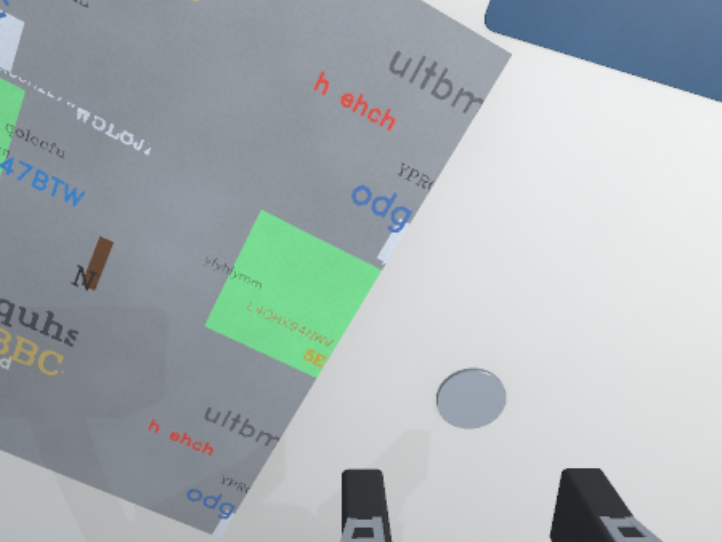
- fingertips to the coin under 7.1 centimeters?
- Yes
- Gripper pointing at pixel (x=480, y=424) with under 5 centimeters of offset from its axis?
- Yes
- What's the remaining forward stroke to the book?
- Approximately 4.5 centimeters
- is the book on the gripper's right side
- No
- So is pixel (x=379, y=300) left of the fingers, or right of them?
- Left
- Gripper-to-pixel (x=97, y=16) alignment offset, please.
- Left: 8.5 centimeters, up: 10.1 centimeters
